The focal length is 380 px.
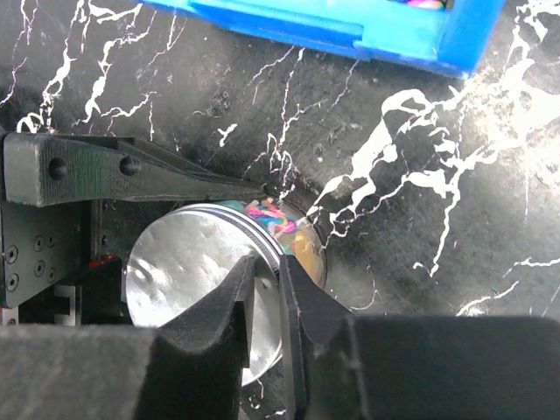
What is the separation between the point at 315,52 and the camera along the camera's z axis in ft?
0.634

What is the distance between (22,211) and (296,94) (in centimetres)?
13.6

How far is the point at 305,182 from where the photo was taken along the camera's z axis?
0.680 ft

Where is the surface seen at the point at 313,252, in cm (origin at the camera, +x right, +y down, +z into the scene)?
(1.7, 2.2, 19.7)

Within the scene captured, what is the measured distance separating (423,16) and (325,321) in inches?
4.06

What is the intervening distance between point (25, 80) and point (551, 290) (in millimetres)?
352

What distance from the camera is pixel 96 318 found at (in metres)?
0.196

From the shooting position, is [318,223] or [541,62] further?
[318,223]

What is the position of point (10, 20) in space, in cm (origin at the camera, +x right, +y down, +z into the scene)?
(-19.6, -13.7, 26.9)

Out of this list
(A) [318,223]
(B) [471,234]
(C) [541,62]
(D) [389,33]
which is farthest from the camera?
(A) [318,223]

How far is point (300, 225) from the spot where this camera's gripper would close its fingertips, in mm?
53

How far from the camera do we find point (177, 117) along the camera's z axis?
23.1 cm

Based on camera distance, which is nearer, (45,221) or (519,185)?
(45,221)

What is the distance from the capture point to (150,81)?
23.3cm

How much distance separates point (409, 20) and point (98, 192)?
0.127 metres

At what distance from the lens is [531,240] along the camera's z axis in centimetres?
17.2

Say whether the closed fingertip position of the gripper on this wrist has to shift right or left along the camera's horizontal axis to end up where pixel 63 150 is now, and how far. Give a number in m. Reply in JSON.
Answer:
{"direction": "left", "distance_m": 0.069}

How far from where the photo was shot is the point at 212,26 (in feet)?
0.694

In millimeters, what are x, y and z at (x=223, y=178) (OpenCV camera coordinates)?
(-30, -16, 200)

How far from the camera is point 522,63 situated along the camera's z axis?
0.162m

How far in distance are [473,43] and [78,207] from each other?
0.166 m

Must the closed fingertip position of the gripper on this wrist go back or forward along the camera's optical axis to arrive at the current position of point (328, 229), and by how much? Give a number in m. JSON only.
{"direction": "forward", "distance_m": 0.058}

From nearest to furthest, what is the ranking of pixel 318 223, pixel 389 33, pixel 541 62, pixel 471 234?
pixel 389 33 → pixel 541 62 → pixel 471 234 → pixel 318 223

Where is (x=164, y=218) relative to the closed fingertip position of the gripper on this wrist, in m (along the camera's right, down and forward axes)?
(-0.045, -0.017, 0.015)

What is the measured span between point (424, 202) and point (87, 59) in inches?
9.06

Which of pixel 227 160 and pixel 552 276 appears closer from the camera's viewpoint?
pixel 552 276

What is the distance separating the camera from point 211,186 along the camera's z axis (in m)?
0.184
